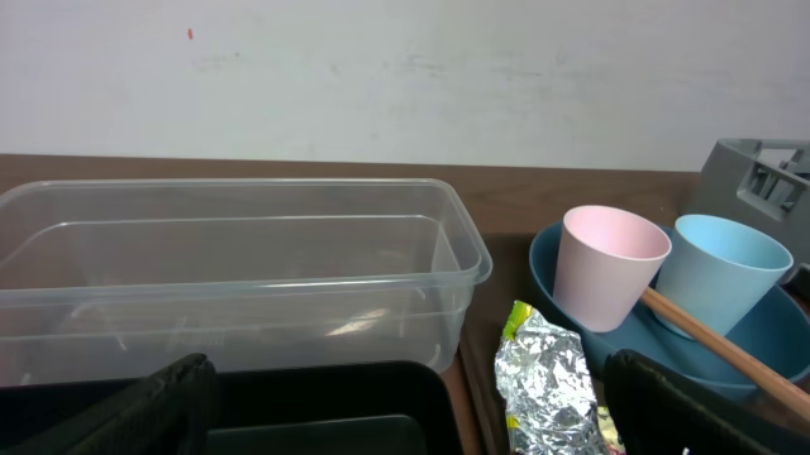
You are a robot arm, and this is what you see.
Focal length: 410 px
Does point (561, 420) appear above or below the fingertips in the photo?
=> Below
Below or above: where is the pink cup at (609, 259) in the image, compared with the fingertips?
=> Above
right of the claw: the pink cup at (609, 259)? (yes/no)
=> Yes
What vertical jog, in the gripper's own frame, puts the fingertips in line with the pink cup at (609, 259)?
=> Down 7.1 centimeters
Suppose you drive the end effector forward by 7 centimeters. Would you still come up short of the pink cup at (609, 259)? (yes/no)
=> Yes
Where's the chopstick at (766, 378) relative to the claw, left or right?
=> Right
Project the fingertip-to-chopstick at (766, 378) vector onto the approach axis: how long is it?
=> 10.4 centimeters
